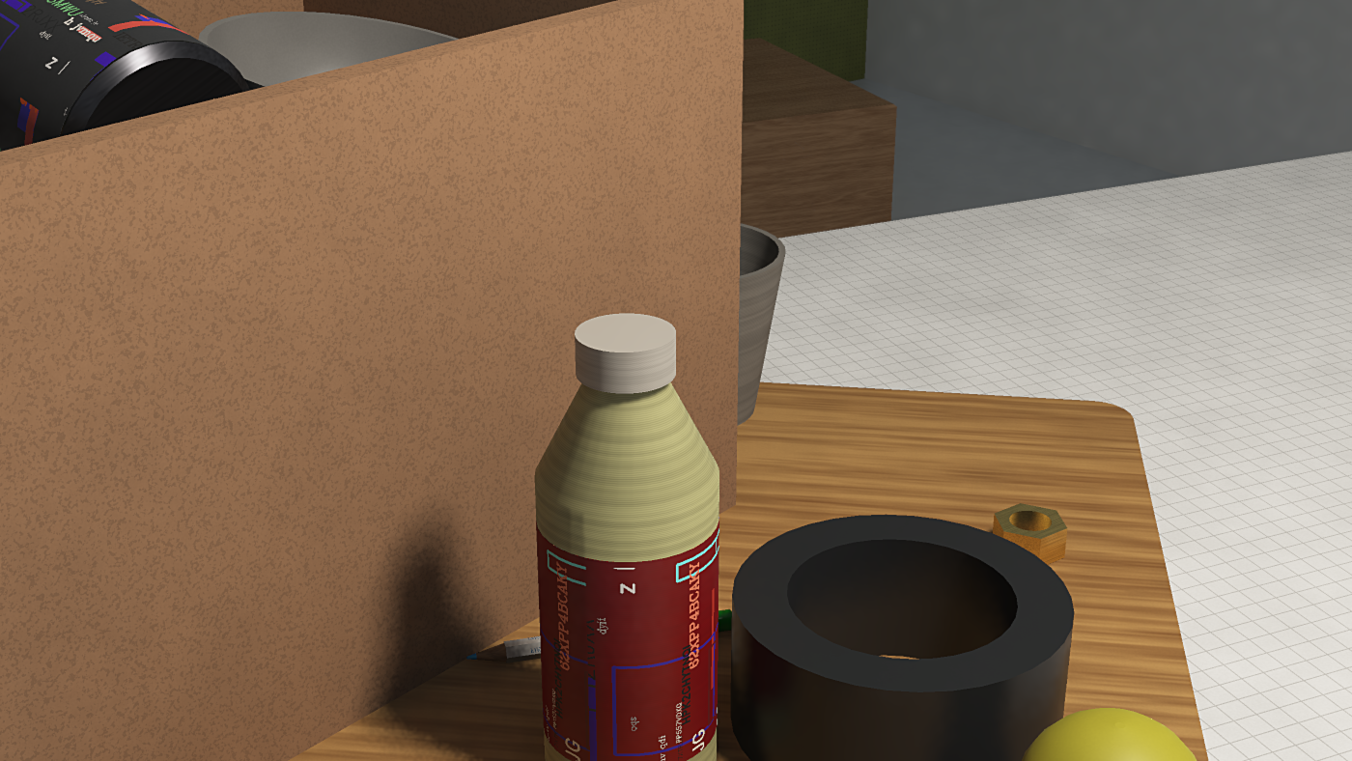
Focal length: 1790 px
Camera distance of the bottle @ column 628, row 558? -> 529 millimeters
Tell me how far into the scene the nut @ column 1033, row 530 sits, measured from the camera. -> 723 millimeters
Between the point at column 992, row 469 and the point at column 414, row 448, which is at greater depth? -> the point at column 992, row 469
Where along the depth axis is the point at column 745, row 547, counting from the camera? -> 721 millimeters
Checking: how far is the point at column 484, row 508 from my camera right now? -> 632 millimeters
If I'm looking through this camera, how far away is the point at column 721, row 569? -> 705 millimeters
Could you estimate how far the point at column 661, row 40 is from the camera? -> 637 millimeters
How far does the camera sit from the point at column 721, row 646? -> 654 millimeters
